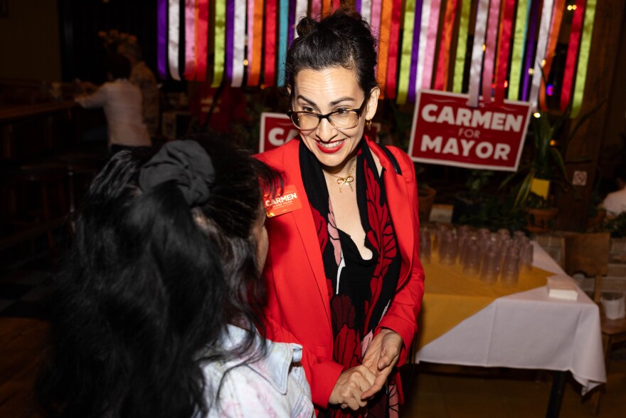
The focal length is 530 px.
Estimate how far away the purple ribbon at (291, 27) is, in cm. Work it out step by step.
Endpoints: (291, 0), (289, 46)
Real span ≈ 25.0 cm
Span in pixels = √((291 − 289)² + (46 − 0)²) = 46 px
Distance = focal length × real span / span in pixels = 530 × 25.0 / 46 = 288.0 cm
